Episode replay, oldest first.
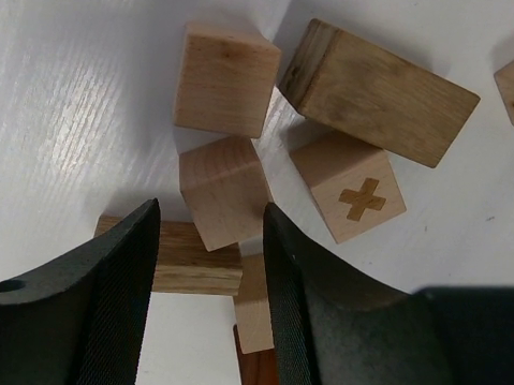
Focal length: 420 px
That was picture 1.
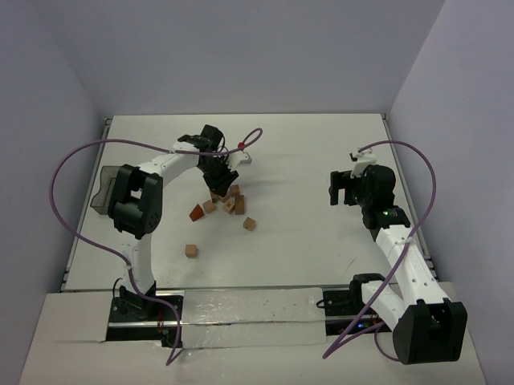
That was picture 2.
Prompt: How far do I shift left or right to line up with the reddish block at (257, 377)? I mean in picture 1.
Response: 0.8 in right.

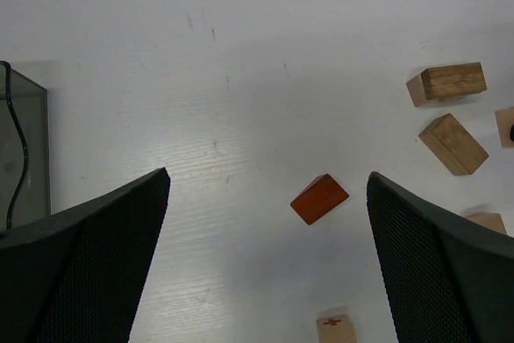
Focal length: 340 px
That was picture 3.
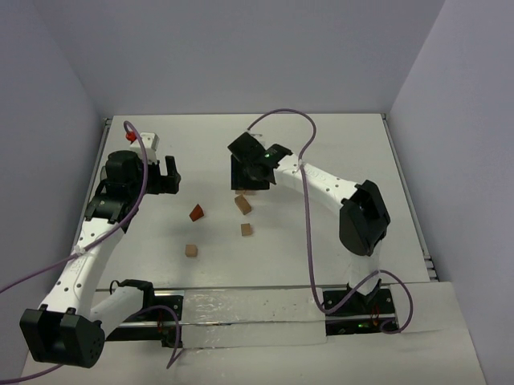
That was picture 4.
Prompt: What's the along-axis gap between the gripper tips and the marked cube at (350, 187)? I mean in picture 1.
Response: Approximately 0.3 in.

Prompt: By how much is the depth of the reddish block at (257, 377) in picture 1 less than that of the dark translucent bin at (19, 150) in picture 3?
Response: 5.6 in.

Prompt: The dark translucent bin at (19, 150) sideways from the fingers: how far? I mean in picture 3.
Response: 9.8 in left.

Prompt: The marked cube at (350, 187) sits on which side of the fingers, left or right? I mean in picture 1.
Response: Right.

